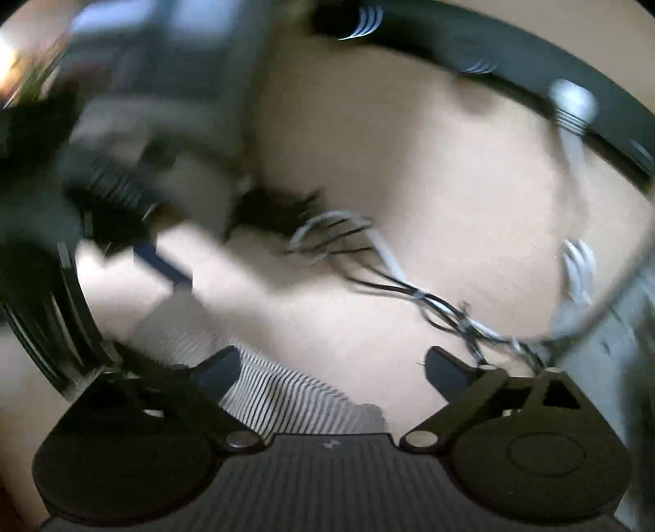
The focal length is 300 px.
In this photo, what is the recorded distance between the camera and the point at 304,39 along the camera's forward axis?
1.070ft

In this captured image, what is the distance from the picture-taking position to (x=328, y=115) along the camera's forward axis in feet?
1.24

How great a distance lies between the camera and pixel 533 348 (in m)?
0.34

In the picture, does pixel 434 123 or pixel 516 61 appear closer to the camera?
pixel 516 61

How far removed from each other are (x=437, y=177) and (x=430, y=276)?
13.6 cm

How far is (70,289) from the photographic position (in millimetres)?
110

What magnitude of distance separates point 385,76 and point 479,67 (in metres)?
0.12

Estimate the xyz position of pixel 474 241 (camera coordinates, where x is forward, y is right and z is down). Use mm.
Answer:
(360, 179, -50)

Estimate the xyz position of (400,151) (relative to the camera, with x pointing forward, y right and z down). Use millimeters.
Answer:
(356, 84, -162)

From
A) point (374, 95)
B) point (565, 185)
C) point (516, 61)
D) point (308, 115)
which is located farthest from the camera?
point (308, 115)

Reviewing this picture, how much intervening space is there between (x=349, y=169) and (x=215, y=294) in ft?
0.79

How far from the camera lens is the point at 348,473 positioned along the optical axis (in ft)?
0.16

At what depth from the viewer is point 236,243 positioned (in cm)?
41.5

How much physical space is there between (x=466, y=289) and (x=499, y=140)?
0.20 metres

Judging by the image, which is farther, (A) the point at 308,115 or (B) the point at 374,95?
(A) the point at 308,115

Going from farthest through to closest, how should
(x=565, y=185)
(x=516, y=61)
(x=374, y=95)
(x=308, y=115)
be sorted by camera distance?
(x=308, y=115)
(x=374, y=95)
(x=565, y=185)
(x=516, y=61)

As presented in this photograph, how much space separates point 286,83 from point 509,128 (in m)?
0.31

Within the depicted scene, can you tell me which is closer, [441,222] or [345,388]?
[345,388]

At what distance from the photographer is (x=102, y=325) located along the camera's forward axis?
26.5 cm

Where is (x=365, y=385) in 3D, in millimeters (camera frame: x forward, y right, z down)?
(304, 33, 109)

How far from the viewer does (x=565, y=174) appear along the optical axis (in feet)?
0.84

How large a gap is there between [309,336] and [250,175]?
1.054 feet

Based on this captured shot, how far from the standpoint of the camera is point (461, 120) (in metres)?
0.30
